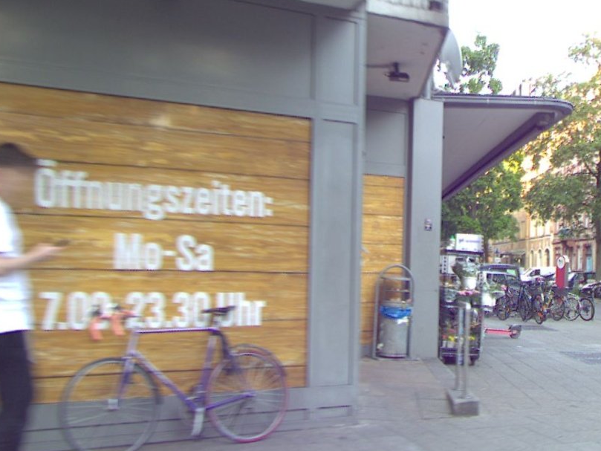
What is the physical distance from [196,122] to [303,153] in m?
0.89

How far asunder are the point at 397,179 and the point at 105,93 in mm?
5002

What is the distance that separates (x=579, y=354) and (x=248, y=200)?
24.4 feet

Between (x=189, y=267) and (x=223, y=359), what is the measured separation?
2.36 feet

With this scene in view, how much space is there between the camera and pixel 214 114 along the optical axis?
19.2 ft

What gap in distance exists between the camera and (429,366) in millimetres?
8485

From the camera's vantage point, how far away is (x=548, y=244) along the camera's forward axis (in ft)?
250

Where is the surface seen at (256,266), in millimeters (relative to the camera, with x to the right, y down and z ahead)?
(-335, 318, 5934)

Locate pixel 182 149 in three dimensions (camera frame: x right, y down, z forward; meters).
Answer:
(-0.88, -0.55, 5.76)

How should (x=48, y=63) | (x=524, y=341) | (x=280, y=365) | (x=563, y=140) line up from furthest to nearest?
1. (x=563, y=140)
2. (x=524, y=341)
3. (x=280, y=365)
4. (x=48, y=63)

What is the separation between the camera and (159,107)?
571 centimetres

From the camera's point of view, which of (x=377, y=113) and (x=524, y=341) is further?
(x=524, y=341)

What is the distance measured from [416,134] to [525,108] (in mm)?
1819

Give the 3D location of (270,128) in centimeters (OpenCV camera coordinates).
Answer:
(-22, -74, 603)

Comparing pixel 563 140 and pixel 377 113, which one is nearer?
pixel 377 113

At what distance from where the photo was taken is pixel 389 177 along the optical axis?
974cm

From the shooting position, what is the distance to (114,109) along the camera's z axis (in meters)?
5.62

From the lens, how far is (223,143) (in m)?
5.87

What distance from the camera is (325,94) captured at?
6.17 meters

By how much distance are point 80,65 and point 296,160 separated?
5.63ft

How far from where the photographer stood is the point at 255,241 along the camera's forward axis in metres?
5.95

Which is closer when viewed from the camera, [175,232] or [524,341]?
[175,232]

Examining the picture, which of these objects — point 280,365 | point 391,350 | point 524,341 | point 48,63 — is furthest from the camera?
point 524,341
